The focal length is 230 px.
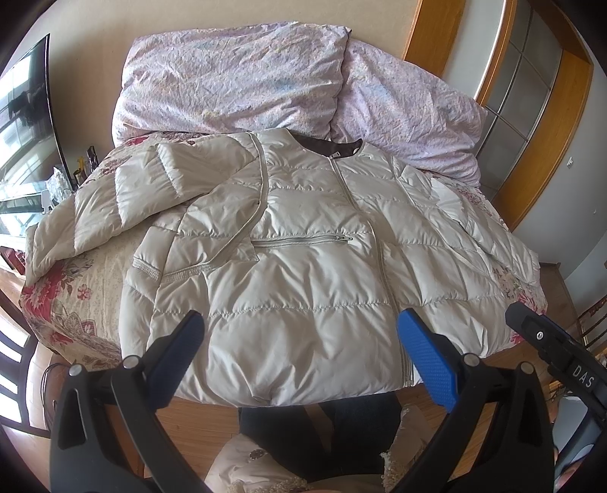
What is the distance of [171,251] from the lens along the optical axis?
9.58 inches

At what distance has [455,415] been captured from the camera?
42 millimetres

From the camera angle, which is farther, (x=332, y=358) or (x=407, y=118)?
(x=407, y=118)

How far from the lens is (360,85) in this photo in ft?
1.65

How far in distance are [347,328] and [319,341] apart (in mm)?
32

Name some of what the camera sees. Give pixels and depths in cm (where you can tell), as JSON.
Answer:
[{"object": "bed", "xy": [72, 303]}, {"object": "pillows", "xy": [235, 80], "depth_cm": 45.4}, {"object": "pale cream quilted puffer jacket", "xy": [304, 266], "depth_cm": 26.0}]

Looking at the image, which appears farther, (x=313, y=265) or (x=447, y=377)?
(x=313, y=265)

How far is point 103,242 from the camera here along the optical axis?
0.802ft

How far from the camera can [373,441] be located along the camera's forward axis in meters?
0.30

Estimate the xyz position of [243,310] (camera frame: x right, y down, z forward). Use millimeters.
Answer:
(-58, 61, 218)

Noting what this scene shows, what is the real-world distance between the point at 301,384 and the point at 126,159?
56.3 cm

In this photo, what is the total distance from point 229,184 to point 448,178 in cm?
67.0

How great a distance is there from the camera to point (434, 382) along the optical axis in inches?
2.64

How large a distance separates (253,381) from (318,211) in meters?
0.23

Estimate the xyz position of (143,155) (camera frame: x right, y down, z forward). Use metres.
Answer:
(-0.289, -0.167, 0.326)

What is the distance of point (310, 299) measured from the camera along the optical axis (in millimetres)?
235

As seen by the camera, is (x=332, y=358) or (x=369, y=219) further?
(x=369, y=219)

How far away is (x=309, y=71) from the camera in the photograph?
45.7 centimetres
